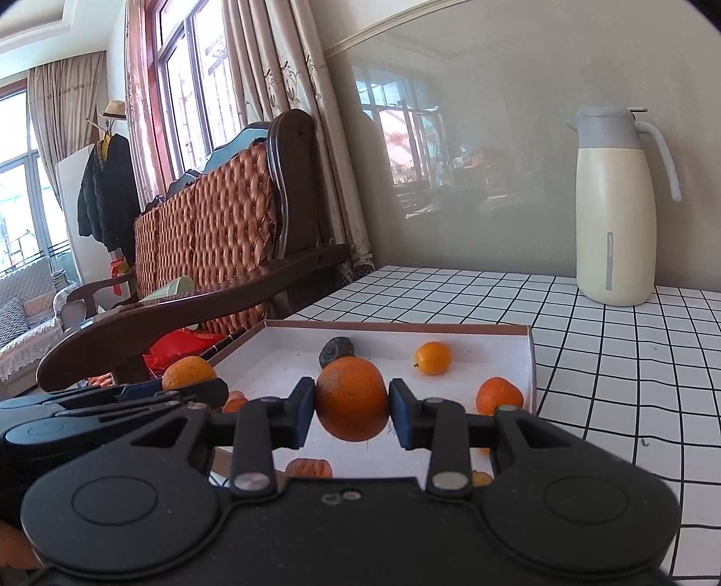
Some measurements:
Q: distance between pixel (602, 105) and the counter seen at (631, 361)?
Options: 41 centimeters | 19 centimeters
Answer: 41 centimeters
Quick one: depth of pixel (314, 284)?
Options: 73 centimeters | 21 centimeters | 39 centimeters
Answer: 73 centimeters
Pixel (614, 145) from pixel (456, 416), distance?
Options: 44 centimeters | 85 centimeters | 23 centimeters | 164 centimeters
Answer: 44 centimeters
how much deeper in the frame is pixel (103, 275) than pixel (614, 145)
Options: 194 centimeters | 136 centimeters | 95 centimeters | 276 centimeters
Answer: 194 centimeters
